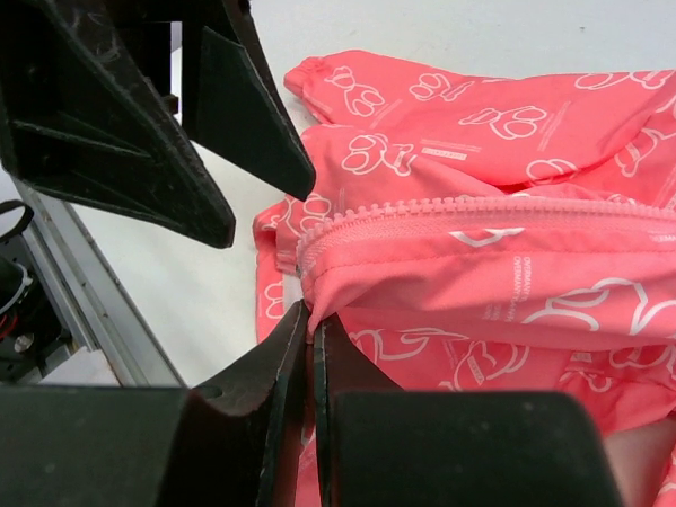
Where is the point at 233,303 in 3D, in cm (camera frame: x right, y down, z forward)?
(-9.0, 4.3, 37.6)

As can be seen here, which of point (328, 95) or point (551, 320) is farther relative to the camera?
point (328, 95)

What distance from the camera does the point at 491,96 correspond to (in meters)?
0.407

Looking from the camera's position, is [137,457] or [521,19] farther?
[521,19]

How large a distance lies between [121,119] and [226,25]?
0.063 metres

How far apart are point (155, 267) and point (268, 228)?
0.424 ft

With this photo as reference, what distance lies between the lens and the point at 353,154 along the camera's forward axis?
1.130 feet

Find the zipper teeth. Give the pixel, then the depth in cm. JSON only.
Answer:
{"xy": [480, 208], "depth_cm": 12.4}

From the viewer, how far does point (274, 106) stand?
182mm

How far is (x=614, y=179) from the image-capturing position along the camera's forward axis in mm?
305

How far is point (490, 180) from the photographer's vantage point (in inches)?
13.08

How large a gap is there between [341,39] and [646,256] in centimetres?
53.6

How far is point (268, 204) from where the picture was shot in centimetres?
43.5

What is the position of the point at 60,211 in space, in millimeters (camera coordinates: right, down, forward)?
(-339, -52, 532)

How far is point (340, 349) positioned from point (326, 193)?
10.63 inches

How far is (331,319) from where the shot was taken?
12.3cm

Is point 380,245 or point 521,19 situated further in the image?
point 521,19

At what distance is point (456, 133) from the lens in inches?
14.69
